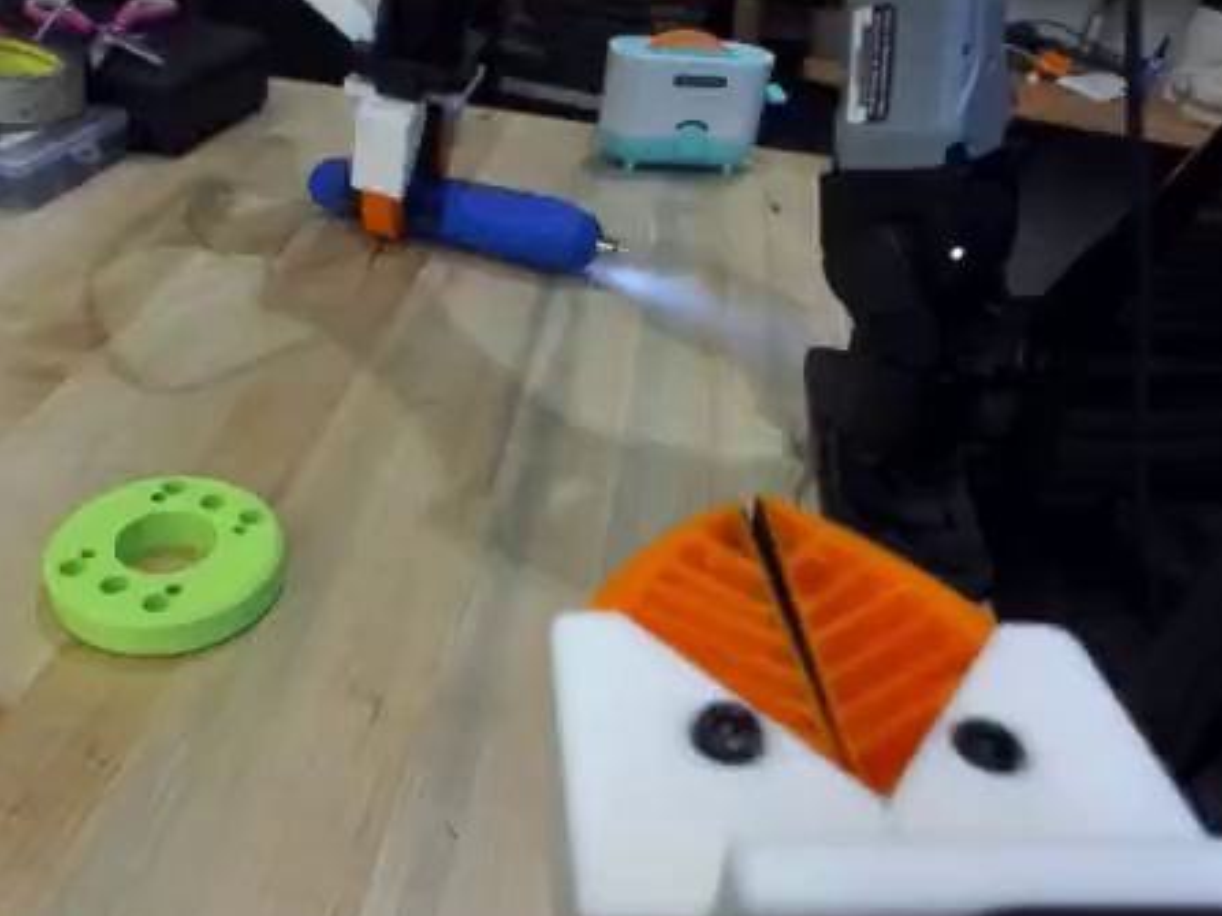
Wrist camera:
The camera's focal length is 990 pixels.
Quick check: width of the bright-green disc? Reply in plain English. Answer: About 8.6 centimeters, judging by the image.
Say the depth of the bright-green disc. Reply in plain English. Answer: Roughly 40.3 centimeters.
